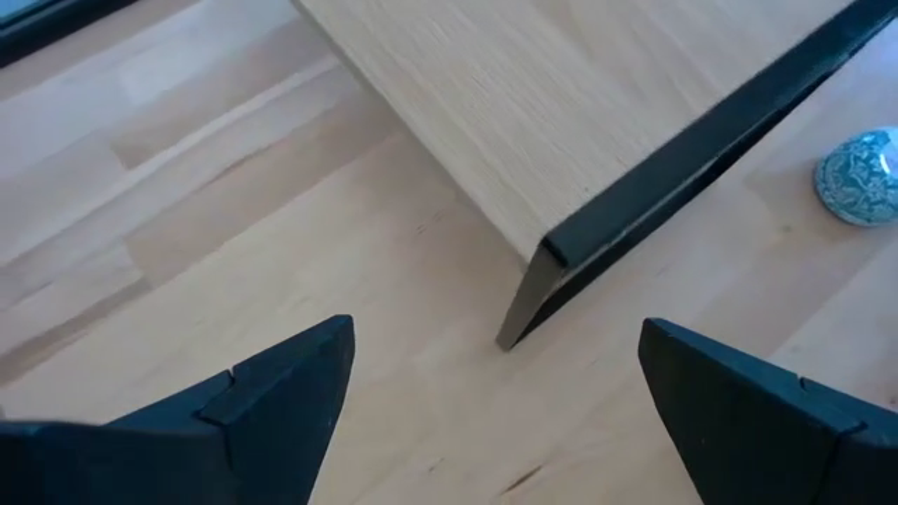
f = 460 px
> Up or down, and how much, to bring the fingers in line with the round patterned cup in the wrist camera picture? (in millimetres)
3 mm up
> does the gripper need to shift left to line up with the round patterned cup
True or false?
false
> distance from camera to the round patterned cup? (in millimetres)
297 mm
